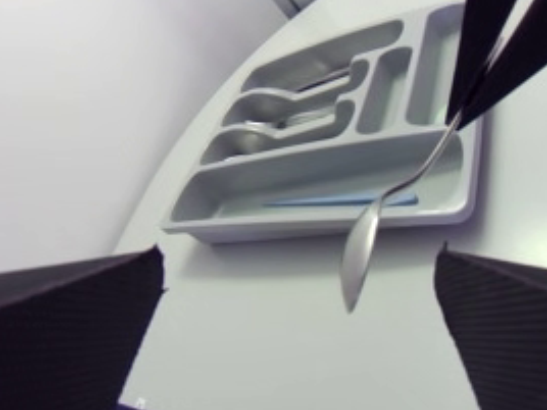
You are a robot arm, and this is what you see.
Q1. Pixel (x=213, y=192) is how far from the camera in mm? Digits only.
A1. 574

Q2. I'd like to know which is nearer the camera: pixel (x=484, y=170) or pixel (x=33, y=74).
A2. pixel (x=484, y=170)

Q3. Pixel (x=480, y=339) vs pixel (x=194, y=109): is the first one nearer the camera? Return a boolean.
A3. True

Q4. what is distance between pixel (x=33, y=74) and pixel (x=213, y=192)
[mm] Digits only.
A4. 406

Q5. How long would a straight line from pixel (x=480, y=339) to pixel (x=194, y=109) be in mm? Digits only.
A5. 905

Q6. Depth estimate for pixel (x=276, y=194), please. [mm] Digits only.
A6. 520

